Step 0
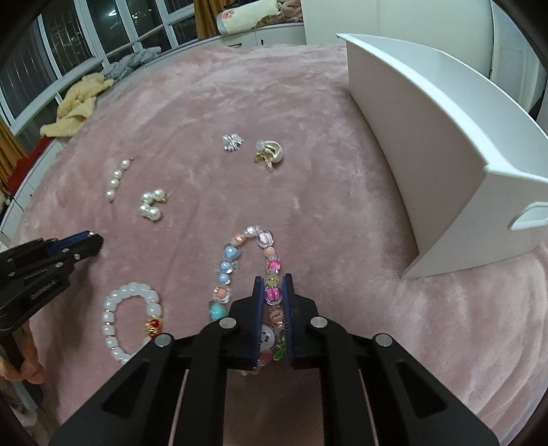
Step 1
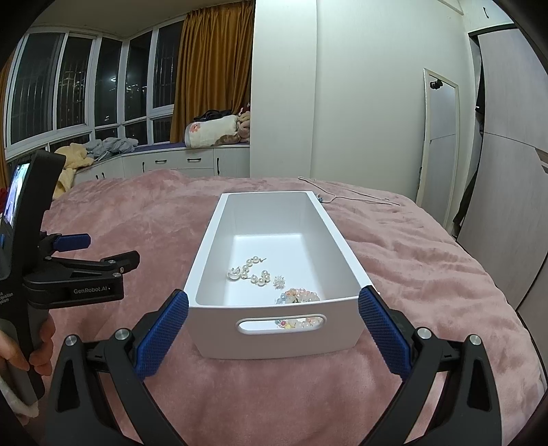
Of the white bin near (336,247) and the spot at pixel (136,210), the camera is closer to the white bin near (336,247).
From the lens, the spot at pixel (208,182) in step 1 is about 74 cm away.
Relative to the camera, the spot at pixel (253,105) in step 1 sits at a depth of 111 cm.
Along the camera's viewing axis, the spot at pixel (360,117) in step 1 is 113 cm out.
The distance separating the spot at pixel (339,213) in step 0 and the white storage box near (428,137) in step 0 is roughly 8 cm.
